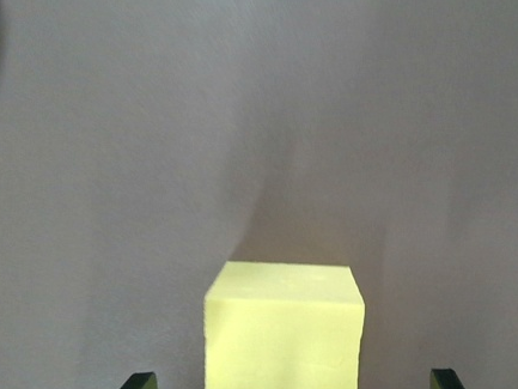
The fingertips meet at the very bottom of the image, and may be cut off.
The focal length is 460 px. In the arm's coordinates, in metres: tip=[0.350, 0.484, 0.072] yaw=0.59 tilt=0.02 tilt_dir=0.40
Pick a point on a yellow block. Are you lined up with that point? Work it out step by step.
Yellow block: pixel (282, 354)
Going straight down, the gripper lands at: (295, 361)
Offset right in the image ≈ -0.004 m
Offset up in the image ≈ 0.003 m
Image right, in the arm's axes = (cos(yaw), sin(yaw)) = (cos(0.59), sin(0.59)) = (0.831, 0.556)
Image up, in the arm's axes = (-sin(yaw), cos(yaw)) = (-0.556, 0.831)
Move = offset right · image right + offset up · image up = -0.004 · (0.831, 0.556) + 0.003 · (-0.556, 0.831) = (-0.005, 0.000) m
Target = tip + move = (0.350, 0.484) + (-0.005, 0.000) = (0.345, 0.484) m
Length of the move = √((-0.005)² + 0.000²) = 0.005 m
Lined up (within 0.02 m)? 0.005 < 0.02, so yes
